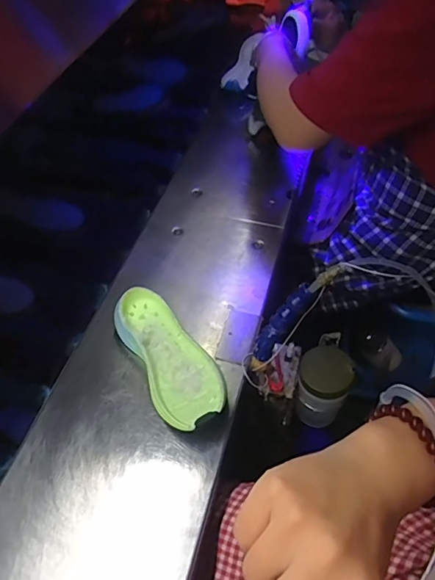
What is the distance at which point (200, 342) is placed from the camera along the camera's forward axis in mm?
642

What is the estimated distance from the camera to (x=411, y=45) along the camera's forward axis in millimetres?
558

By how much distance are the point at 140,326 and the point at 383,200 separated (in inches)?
18.97

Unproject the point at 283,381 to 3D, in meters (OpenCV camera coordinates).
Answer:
(0.095, 0.132, 0.664)

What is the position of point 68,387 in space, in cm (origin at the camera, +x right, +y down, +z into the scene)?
(-19.5, 12.8, 60.1)

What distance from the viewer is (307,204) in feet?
3.27

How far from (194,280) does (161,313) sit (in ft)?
0.33

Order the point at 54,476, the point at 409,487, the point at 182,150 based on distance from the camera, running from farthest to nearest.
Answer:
the point at 182,150 > the point at 54,476 > the point at 409,487

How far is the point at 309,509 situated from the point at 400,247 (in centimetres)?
68.0

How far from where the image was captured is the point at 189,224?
80.2 centimetres

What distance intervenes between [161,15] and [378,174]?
1.26m

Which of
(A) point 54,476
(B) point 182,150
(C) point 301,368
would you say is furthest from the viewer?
(B) point 182,150

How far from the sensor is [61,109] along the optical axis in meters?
1.05

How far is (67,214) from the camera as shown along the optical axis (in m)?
0.84

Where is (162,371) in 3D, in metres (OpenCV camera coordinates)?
(-0.070, 0.105, 0.590)

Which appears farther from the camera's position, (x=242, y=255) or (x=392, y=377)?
(x=392, y=377)

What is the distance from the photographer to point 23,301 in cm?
72.9

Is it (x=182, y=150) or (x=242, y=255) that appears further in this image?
(x=182, y=150)

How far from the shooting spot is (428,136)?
0.66 metres

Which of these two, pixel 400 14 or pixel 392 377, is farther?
pixel 392 377

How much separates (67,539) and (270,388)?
31.3 centimetres

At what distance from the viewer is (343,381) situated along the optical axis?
0.62 m

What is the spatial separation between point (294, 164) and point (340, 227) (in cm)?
15.6
